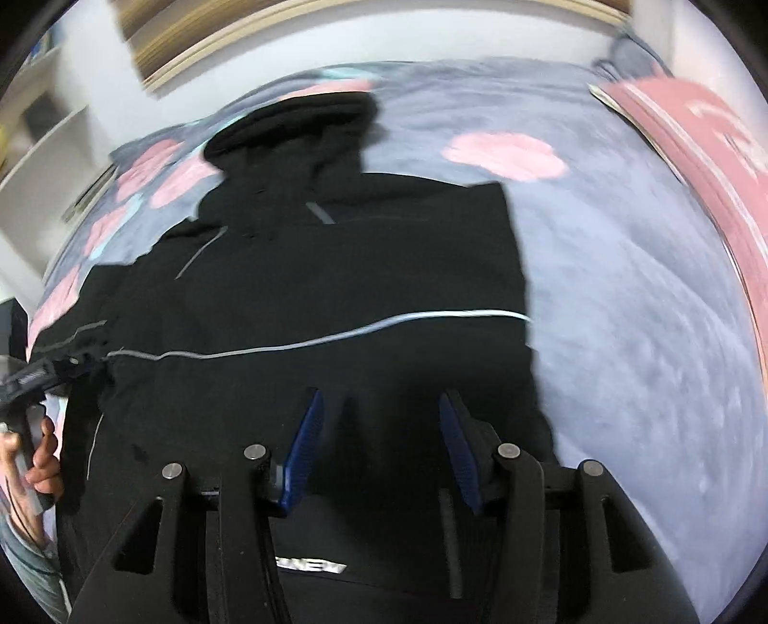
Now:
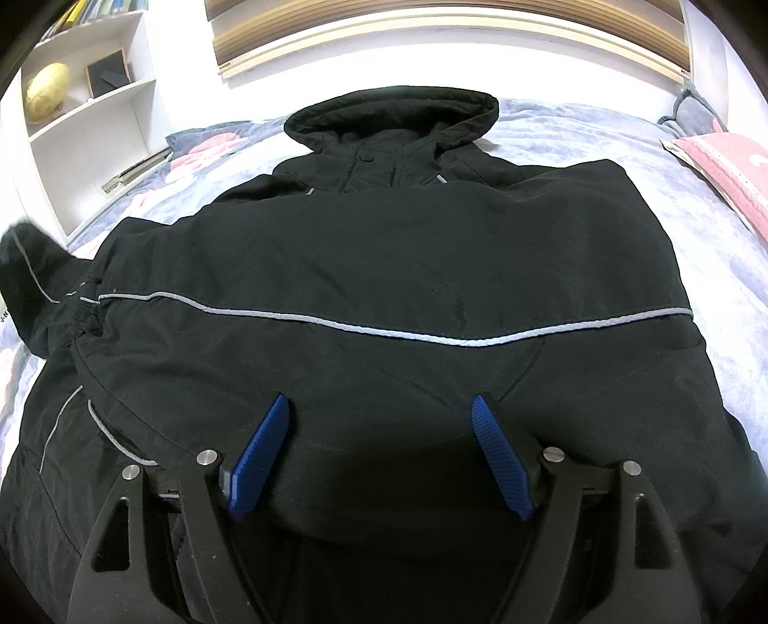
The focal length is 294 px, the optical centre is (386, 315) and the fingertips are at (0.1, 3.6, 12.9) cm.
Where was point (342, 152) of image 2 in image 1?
[246, 182]
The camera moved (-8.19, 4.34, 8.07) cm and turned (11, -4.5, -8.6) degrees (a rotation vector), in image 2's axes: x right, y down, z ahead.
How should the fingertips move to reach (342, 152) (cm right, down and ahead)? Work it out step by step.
In image 1: (246, 182)
Lens distortion: too large to triangulate
Depth by eye ≈ 27.5 cm
Right of the camera ≈ -4.6 cm
Down from the camera ≈ -17.3 cm
Offset = (right, down, depth) − fingertips = (-4.6, -17.3, 27.5) − (0.1, 3.6, 12.9) = (-4.7, -20.9, 14.6) cm
Is that point where the fingertips would close? no
